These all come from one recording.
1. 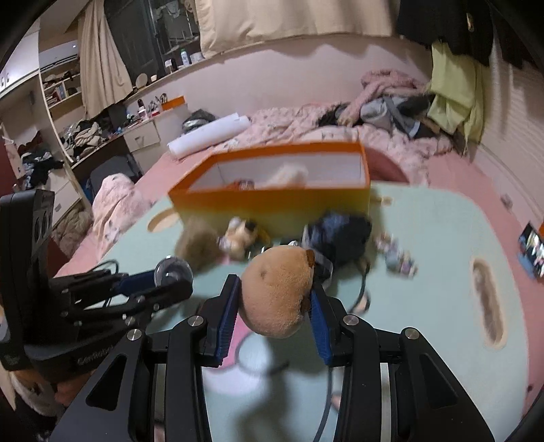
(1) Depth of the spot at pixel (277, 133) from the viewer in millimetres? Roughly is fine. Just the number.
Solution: 861
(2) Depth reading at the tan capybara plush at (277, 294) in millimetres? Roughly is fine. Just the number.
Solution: 102
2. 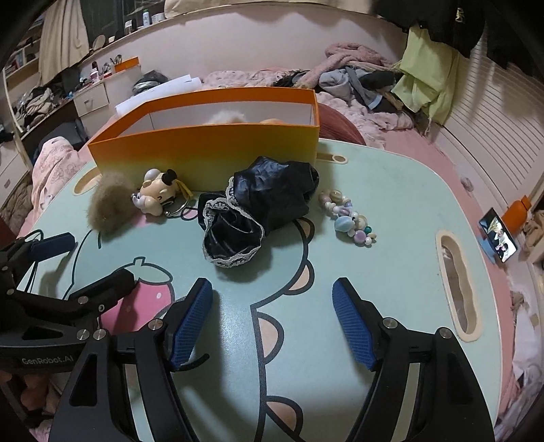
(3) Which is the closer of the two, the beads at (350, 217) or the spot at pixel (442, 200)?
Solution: beads at (350, 217)
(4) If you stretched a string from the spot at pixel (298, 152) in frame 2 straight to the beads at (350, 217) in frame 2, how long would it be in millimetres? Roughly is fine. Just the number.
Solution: 59
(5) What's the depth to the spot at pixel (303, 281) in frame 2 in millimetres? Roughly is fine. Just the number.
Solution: 126
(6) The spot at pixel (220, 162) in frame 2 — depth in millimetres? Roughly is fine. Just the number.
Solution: 147
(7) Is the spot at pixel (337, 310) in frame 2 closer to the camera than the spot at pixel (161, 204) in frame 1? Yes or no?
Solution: Yes
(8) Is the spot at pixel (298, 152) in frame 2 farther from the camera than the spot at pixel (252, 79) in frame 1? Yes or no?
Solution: No
